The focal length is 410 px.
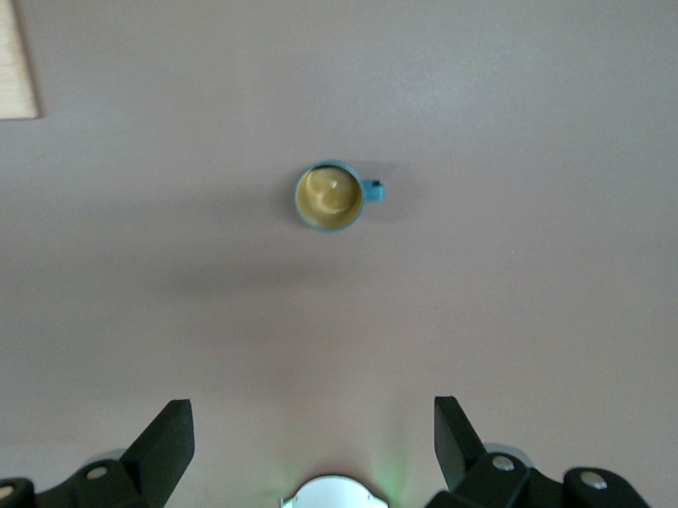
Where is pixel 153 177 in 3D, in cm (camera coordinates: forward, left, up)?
(57.1, 26.4, 11.0)

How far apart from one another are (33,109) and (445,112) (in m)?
0.550

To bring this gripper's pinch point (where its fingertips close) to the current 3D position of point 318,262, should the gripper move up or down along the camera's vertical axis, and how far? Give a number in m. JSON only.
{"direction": "up", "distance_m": 0.049}

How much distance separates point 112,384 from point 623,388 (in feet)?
2.694

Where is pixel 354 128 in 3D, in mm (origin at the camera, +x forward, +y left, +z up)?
(542, -17, 168)

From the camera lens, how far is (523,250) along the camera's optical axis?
580mm

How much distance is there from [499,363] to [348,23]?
52.9 cm

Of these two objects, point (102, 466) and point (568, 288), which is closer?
point (102, 466)

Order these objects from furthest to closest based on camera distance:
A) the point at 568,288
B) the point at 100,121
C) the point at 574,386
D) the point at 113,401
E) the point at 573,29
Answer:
the point at 113,401 → the point at 574,386 → the point at 568,288 → the point at 100,121 → the point at 573,29

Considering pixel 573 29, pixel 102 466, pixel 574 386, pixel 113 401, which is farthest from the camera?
pixel 113 401

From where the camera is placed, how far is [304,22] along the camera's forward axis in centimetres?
50.8

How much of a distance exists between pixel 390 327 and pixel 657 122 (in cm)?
44.8

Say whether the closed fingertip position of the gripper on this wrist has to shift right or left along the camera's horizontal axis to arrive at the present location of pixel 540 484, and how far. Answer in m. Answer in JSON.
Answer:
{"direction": "right", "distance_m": 0.061}

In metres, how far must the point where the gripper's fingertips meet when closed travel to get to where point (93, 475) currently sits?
0.081

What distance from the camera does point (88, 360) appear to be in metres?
0.661

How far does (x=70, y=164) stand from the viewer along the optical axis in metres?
0.570

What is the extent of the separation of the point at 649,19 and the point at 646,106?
0.100 meters

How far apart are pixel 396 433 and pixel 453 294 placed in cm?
26.0

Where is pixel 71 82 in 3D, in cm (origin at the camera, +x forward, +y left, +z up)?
(53.9, 35.9, 23.1)

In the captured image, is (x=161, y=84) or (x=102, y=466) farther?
(x=161, y=84)

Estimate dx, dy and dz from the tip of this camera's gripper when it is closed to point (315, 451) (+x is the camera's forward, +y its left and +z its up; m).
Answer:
(0.532, 0.034, -0.274)

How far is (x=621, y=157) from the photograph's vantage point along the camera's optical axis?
53.9cm

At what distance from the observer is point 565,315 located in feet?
1.988

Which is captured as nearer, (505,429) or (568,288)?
(568,288)

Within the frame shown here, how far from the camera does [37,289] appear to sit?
0.627m

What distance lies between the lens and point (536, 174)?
0.550m

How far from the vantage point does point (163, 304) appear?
2.056ft
